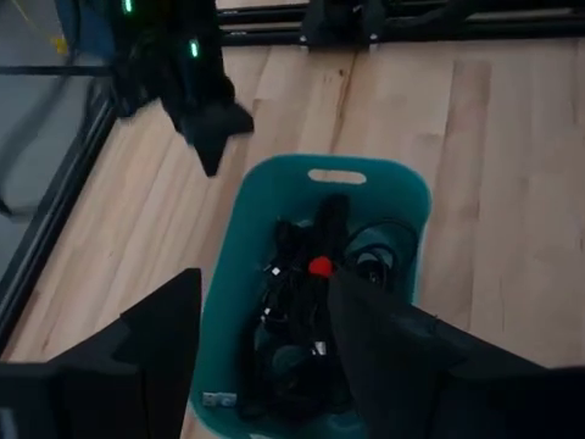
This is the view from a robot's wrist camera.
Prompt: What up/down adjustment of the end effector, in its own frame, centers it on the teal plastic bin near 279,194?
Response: Down: 7.1 cm

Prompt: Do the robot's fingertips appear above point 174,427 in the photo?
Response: Yes

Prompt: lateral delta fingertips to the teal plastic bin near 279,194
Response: Right: 4.0 cm

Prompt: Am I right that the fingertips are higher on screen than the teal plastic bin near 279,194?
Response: No

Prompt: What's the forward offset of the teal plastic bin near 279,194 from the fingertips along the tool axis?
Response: About 35.1 cm

